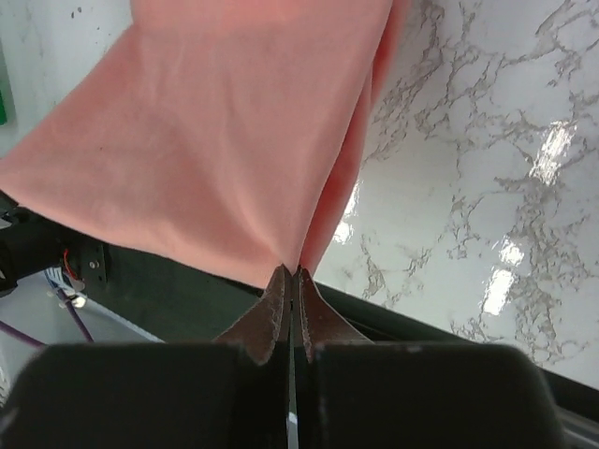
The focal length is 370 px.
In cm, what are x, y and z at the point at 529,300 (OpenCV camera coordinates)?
(14.4, 4.7, 22.5)

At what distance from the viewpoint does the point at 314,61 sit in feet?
0.690

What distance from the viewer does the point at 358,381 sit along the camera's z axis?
32 mm

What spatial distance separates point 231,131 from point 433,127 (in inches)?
4.84

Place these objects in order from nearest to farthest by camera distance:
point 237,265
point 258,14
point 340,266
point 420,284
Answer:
point 237,265, point 258,14, point 420,284, point 340,266

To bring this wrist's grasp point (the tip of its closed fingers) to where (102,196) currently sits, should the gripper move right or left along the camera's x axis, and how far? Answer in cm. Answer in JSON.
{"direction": "left", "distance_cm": 10.8}

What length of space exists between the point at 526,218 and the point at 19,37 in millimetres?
501

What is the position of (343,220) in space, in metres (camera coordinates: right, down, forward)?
(0.034, -0.004, 0.269)

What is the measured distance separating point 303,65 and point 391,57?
5.3 cm

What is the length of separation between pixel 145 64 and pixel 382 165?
0.186 metres

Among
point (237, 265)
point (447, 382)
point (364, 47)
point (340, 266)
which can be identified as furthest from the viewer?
point (340, 266)

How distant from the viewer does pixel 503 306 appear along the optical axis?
0.768 ft

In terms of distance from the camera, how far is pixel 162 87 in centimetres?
25.7

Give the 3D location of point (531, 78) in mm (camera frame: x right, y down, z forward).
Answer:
(123, -77, 190)

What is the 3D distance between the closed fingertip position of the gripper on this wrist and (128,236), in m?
0.098

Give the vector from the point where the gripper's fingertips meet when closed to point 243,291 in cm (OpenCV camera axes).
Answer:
(-4.8, 4.1, 19.1)

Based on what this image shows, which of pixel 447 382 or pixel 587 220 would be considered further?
pixel 587 220

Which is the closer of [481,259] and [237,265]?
[237,265]

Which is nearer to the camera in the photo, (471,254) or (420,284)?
(471,254)

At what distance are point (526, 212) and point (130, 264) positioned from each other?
38.0 centimetres

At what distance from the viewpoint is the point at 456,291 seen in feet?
0.807

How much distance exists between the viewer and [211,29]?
0.815ft

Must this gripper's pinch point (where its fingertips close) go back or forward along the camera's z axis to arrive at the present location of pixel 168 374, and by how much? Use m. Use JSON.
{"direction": "back", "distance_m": 0.117}

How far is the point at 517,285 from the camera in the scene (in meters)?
0.226

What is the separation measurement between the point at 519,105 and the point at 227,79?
0.575 ft

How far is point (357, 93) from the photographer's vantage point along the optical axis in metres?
0.182

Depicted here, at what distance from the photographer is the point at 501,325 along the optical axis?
238mm
